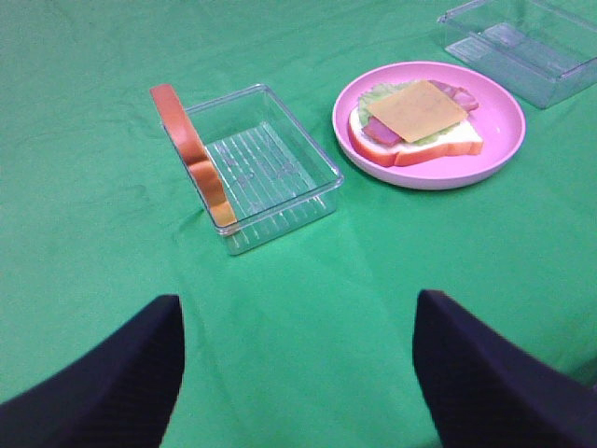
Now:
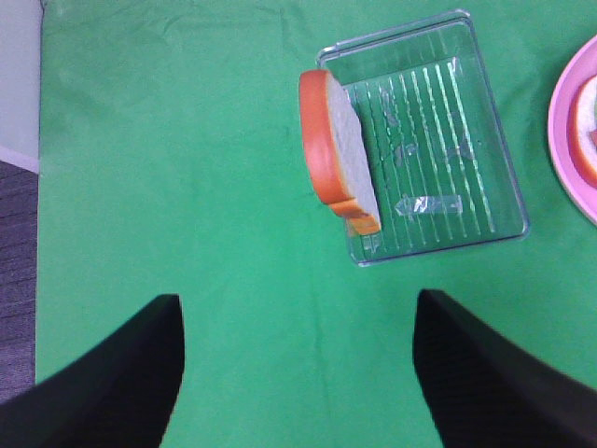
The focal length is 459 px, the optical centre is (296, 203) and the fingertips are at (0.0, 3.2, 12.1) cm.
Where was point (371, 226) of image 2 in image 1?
[229, 218]
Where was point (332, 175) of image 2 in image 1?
[192, 140]
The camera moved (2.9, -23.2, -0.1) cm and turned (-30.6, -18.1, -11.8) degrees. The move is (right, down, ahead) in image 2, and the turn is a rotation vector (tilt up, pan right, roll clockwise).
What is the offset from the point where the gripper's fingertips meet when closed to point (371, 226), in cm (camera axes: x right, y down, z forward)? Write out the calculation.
In image 1: (229, 218)
Lens distortion: small
Corrected for the turn = (229, 218) rotated by (30.6, 18.1, 11.8) degrees = (406, -50)
Shift in y = -50 - 226 = -276 px
Pixels from centre = -50 - 203 = -253 px
Depth = (focal length * move down - pixels from centre * move ahead) / shift = (459 * (-23.2) - (-253) * (-0.1)) / (-276) = (-10648.8 - 25.3) / (-276) = -10674.1 / (-276) = 38.7 cm
Right of the camera = (x - centre x) * depth / focal length = (371 - 296) * 38.7 / 459 = 6.3 cm
Down from the camera = (y - centre y) * depth / focal length = (226 - 203) * 38.7 / 459 = 1.9 cm
Offset = (right, down, depth) - fingertips = (6.3, 1.9, 38.7) - (0.0, 3.2, 12.1) = (6.3, -1.3, 26.6) cm
Between the fingers? no
